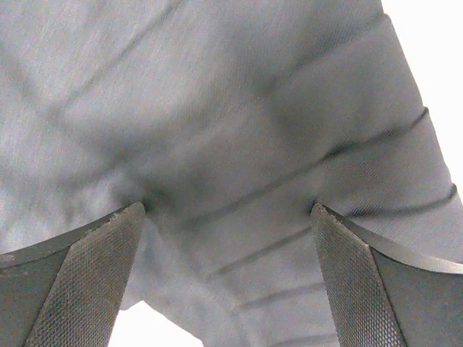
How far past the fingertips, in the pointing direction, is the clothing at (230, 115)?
0.4 inches
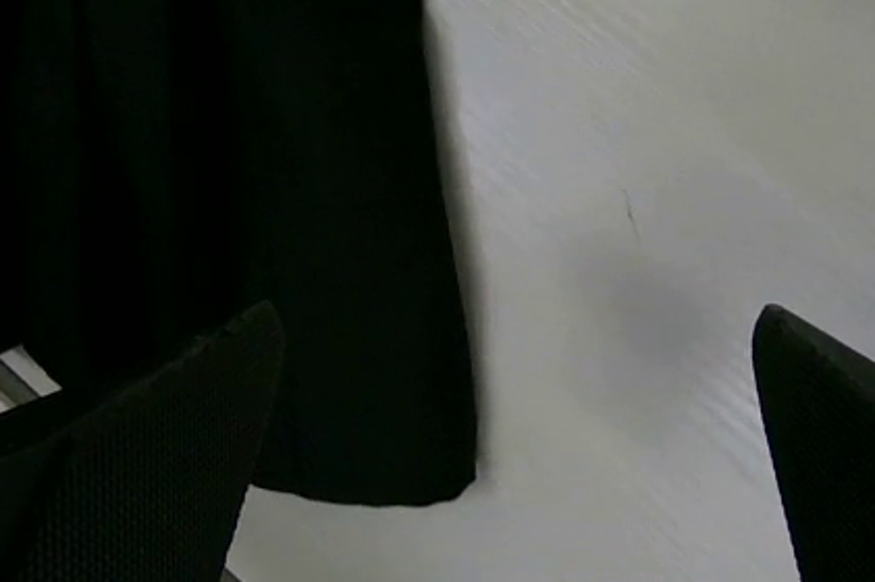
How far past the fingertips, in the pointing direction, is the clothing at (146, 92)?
4.9 inches
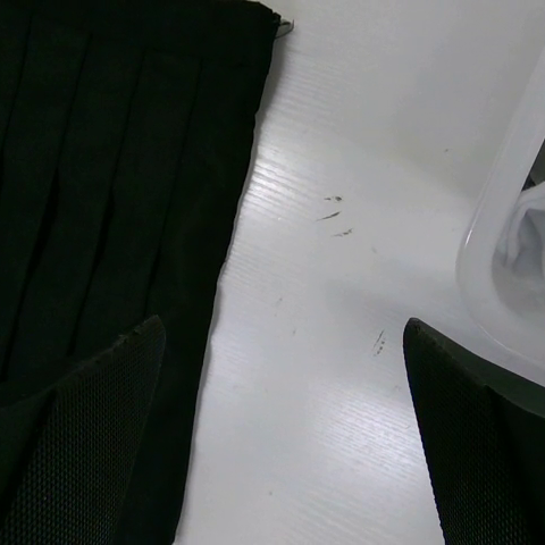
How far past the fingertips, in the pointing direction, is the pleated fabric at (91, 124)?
7.2 inches
